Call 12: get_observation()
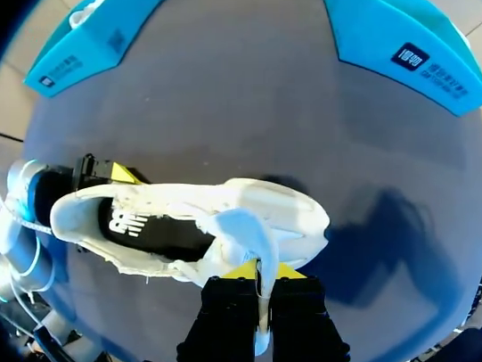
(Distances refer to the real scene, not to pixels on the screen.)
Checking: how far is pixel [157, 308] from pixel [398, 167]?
422 mm
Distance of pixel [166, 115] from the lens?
240 mm
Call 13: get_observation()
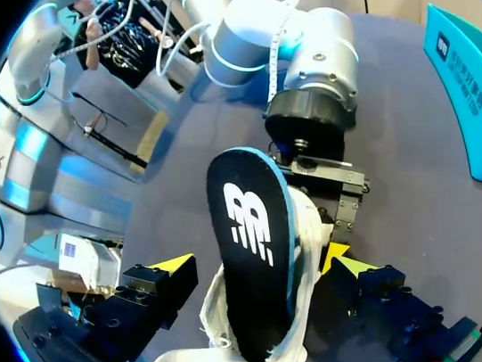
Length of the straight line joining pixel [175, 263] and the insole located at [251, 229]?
52 mm
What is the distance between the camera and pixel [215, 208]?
128 mm
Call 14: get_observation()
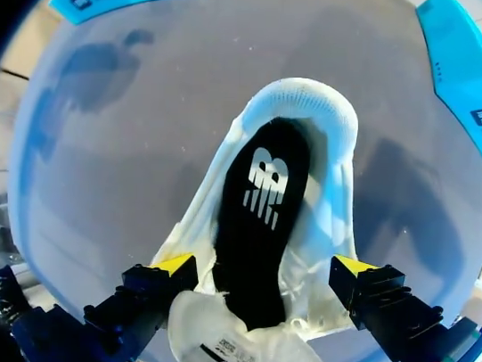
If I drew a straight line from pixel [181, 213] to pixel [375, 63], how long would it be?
300 mm
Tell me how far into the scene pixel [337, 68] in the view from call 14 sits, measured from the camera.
167 mm
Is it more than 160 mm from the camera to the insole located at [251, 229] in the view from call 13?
no
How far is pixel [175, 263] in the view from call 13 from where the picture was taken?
97 mm
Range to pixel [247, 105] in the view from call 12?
231 mm
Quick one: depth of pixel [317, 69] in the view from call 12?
229 mm
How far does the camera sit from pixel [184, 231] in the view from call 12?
188 mm
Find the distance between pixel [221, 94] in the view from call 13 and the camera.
390 mm
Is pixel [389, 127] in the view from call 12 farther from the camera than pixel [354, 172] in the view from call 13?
yes
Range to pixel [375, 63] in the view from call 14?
163 mm
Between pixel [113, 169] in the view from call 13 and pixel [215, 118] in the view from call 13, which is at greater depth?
pixel [113, 169] in the view from call 13
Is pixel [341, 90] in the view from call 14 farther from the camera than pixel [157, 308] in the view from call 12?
no
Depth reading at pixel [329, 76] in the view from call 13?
164 mm
